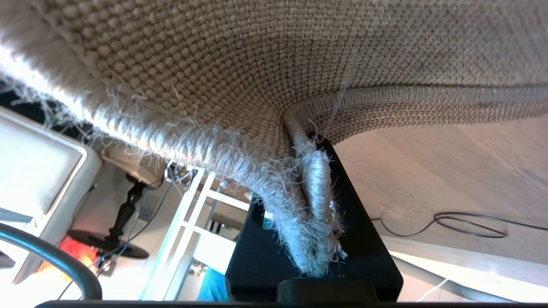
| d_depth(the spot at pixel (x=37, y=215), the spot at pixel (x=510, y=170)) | 54.4cm. |
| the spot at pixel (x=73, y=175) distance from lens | 107.8cm. |
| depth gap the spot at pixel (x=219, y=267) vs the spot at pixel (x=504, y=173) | 81.3cm. |
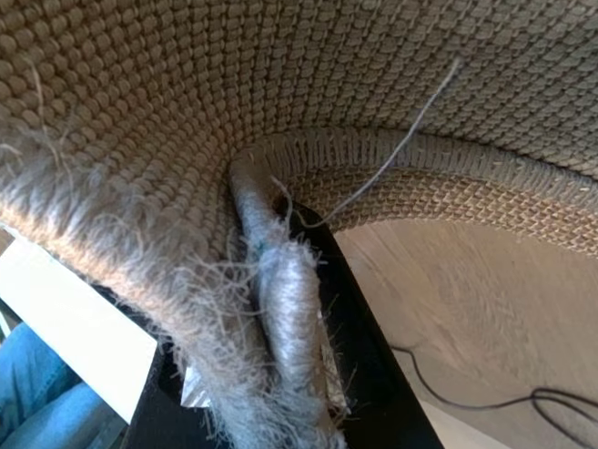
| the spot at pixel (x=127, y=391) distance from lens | 104.9cm. |
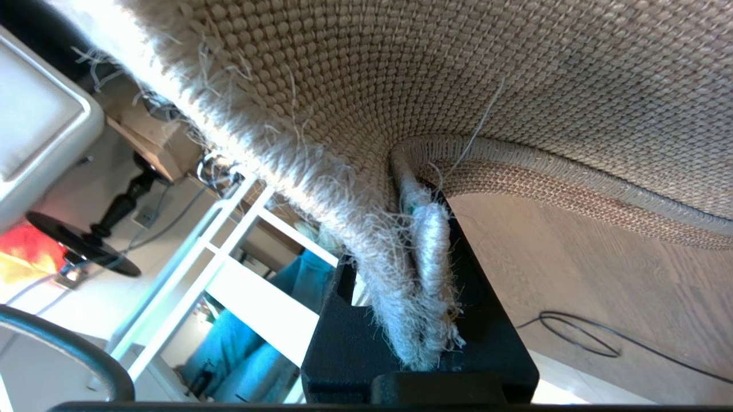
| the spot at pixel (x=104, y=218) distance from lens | 143.9cm. |
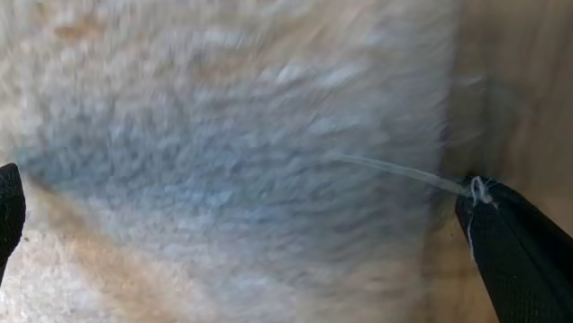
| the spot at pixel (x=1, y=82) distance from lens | 11.1cm. |
